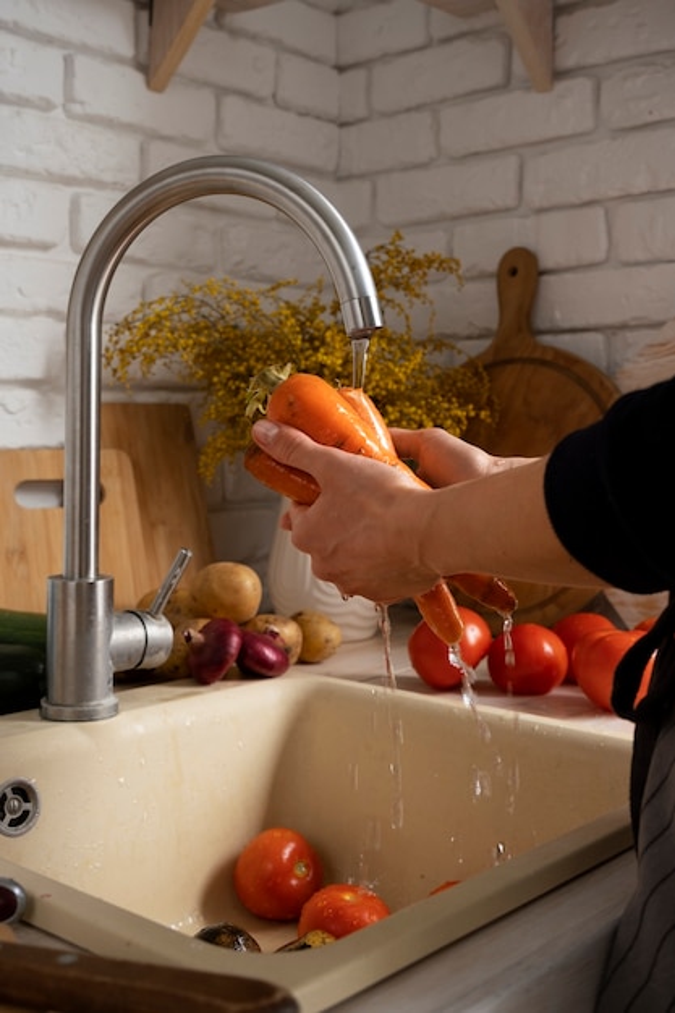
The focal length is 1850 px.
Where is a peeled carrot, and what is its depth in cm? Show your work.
Location: (342, 434)
Opposite edges: (271, 369), (462, 631)
Apparent size = √((462 − 271)² + (631 − 369)²) = 324 px
Actual size ≈ 20.1 cm
Depth = focal length × actual size / apparent size = 1850 × 20.1 / 324 = 114.8 cm
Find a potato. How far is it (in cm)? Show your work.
Location: (227, 591)
Opposite edges: (191, 584), (261, 597)
Apparent size = √((261 − 191)² + (597 − 584)²) = 71 px
Actual size ≈ 5.7 cm
Depth = focal length × actual size / apparent size = 1850 × 5.7 / 71 = 148.5 cm
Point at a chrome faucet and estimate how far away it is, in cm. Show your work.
Location: (80, 583)
Opposite edges: (46, 714), (250, 161)
Apparent size = √((250 − 46)² + (714 − 161)²) = 589 px
Actual size ≈ 41.7 cm
Depth = focal length × actual size / apparent size = 1850 × 41.7 / 589 = 131.0 cm
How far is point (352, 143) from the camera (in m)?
1.89
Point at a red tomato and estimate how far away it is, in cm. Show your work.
Location: (277, 874)
Opposite edges: (259, 916), (293, 830)
Apparent size = √((293 − 259)² + (916 − 830)²) = 92 px
Actual size ≈ 6.6 cm
Depth = focal length × actual size / apparent size = 1850 × 6.6 / 92 = 132.7 cm
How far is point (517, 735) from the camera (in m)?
1.32
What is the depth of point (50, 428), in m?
1.60
